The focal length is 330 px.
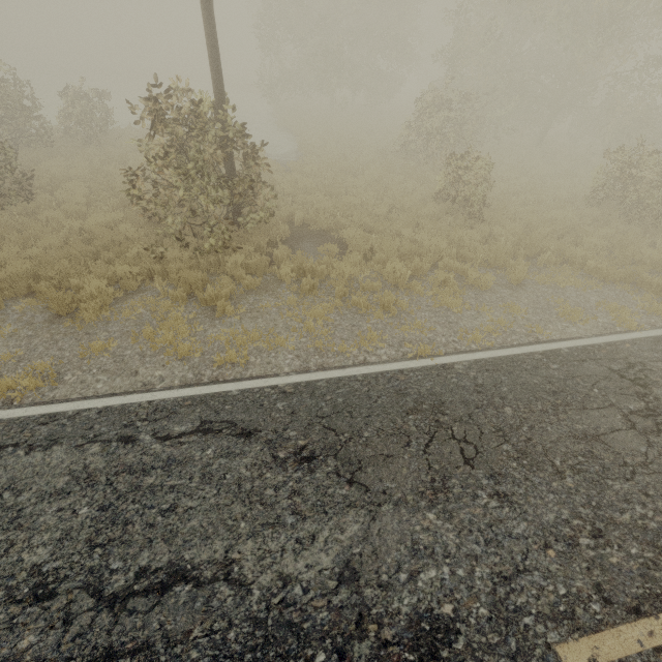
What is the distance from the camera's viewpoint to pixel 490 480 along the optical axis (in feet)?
13.1

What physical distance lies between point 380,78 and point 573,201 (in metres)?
20.4

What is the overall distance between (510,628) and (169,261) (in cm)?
857

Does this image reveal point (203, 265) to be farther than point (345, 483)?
Yes

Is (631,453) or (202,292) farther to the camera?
(202,292)

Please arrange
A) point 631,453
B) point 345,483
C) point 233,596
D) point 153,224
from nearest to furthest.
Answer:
point 233,596 → point 345,483 → point 631,453 → point 153,224

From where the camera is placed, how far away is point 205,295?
6.77 m

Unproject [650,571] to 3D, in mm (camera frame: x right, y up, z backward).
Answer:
(3188, -2402, -3307)

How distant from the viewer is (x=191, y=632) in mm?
2850

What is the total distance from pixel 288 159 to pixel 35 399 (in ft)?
53.3

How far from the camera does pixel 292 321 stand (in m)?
6.65

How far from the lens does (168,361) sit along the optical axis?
5.56 m

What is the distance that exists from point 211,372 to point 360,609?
12.5 feet

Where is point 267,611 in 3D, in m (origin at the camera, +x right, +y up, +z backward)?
(-0.57, -2.52, -2.97)

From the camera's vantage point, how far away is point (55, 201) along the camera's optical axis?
1161 centimetres

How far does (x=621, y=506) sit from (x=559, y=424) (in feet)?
3.67

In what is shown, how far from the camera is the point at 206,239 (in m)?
9.60

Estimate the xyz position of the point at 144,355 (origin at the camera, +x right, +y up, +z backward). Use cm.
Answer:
(-326, -42, -578)

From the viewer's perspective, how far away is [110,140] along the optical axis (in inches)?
659

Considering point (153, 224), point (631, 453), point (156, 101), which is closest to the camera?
point (631, 453)

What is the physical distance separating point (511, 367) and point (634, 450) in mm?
1824

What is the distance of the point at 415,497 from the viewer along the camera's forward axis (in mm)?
3807

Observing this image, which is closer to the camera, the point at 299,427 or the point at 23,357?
the point at 299,427
